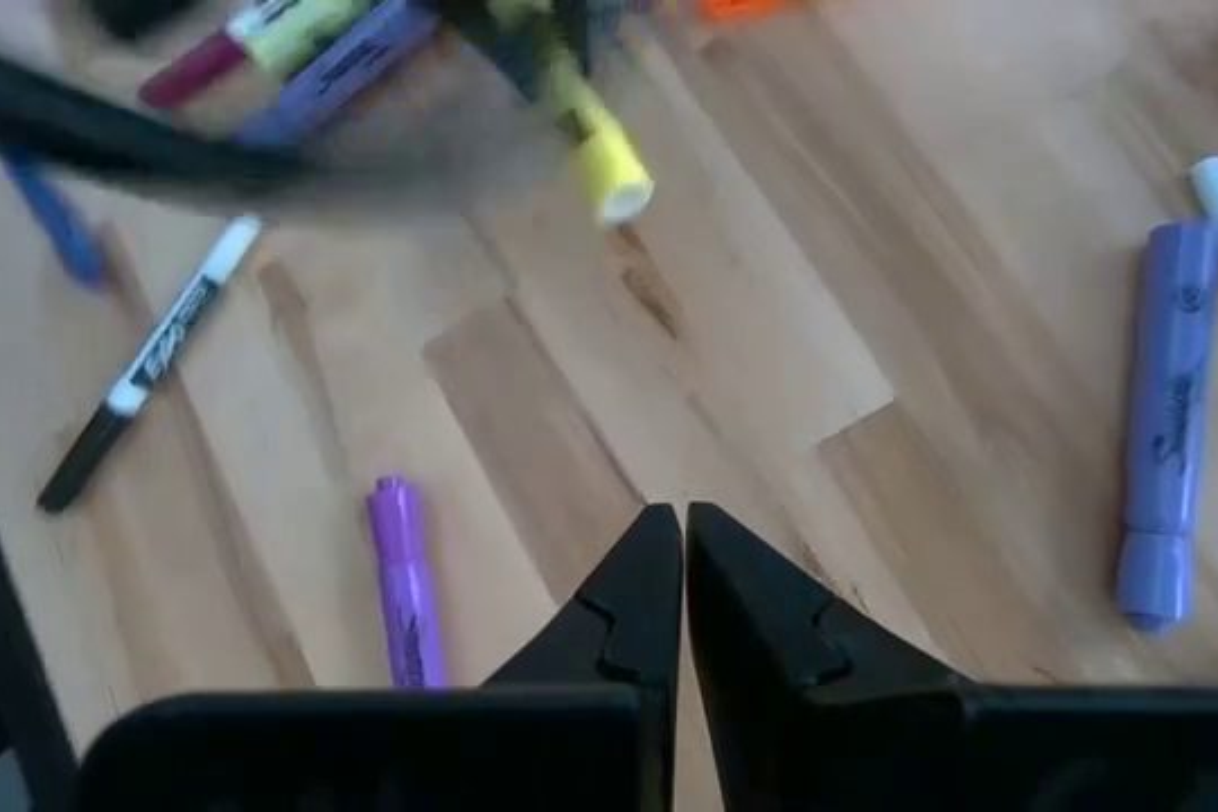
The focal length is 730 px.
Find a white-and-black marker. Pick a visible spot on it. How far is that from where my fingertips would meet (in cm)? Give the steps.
Where the fingertips would meet: pixel (686, 531), depth ≈ 10.9 cm
White-and-black marker: pixel (120, 407), depth ≈ 27.2 cm
Ahead = object depth - fingertip depth = 27.2 - 10.9 = 16.3 cm
Right of the fingertips ≈ -19.6 cm
Down from the fingertips ≈ -1.8 cm
Distance = sqrt(ahead^2 + right^2 + down^2) = sqrt(16.3^2 + (-19.6)^2 + (-1.8)^2) = 25.6 cm
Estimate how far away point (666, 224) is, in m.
0.258
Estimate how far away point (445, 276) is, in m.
0.268
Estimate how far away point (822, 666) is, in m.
0.060
